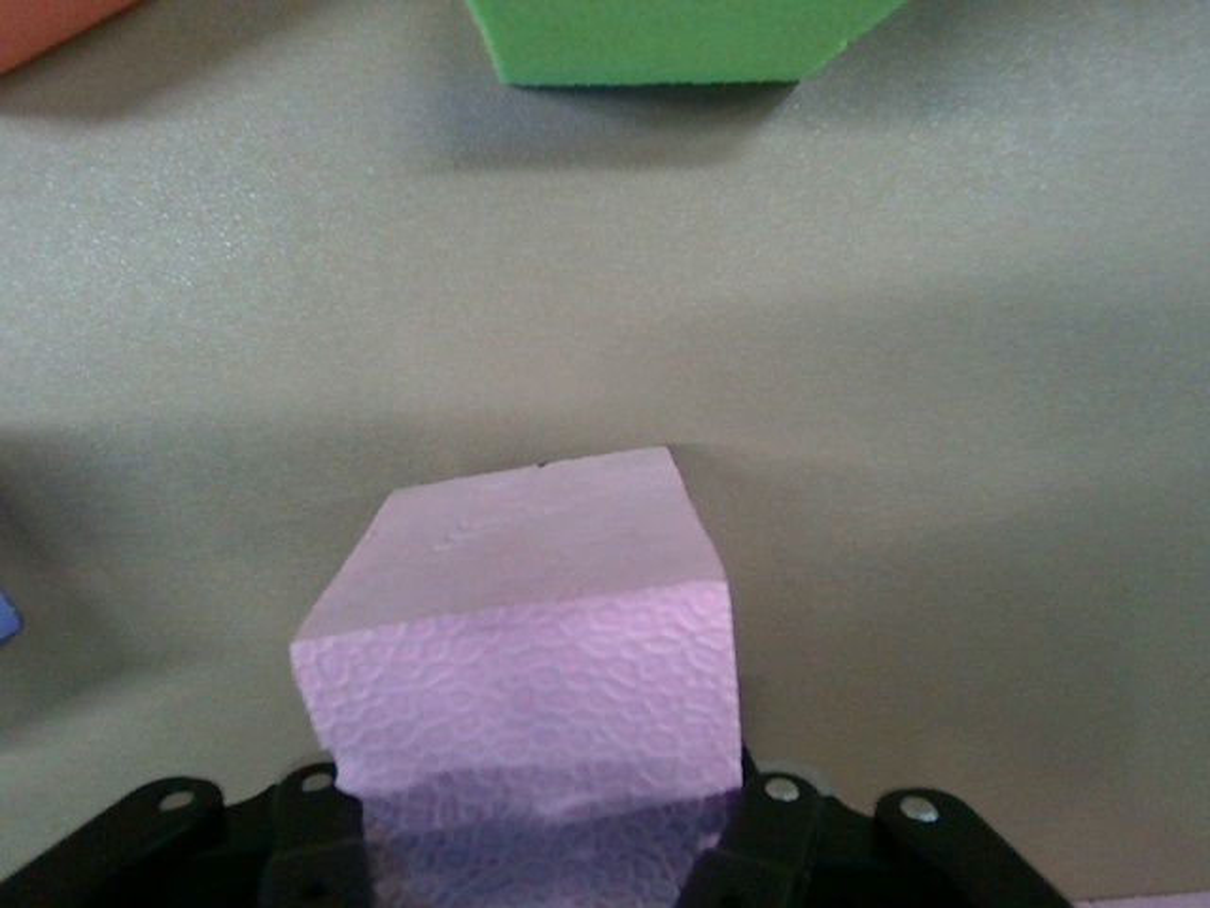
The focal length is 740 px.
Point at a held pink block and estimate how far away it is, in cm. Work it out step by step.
Location: (520, 646)
Edge pixels: (295, 680), (731, 615)
Apparent size = √((731 - 295)² + (680 - 615)²) = 441 px
True size ≈ 5.8 cm
Distance = focal length · true size / apparent size = 740 · 5.8 / 441 = 9.7 cm
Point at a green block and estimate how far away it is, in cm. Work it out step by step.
Location: (660, 38)
Edge pixels: (483, 43), (851, 43)
Apparent size = 851 - 483 = 368 px
True size ≈ 6.0 cm
Distance = focal length · true size / apparent size = 740 · 6.0 / 368 = 12.1 cm
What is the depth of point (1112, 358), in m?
0.16
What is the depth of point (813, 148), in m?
0.15
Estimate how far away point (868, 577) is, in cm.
17.0
